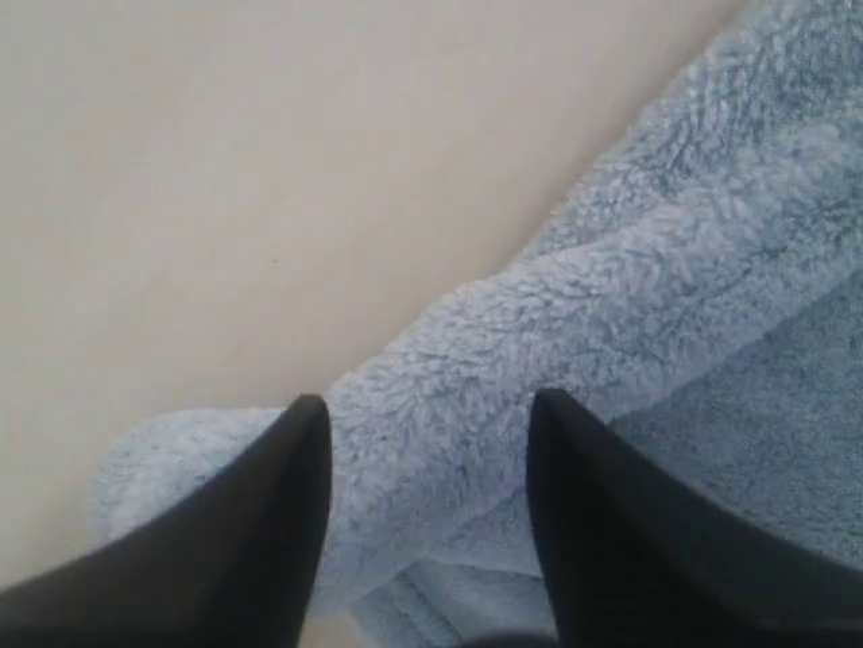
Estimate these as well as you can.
Which direction and how far sideways to align the fingertips with the towel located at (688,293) in centimeters?
Answer:
right 5.1
How far ahead of the fingertips, along the approach axis, is the towel in centimeters?
Answer:
2.6
Identify whether the end effector should move up or down in the wrist image to point at the towel.
Answer:
up
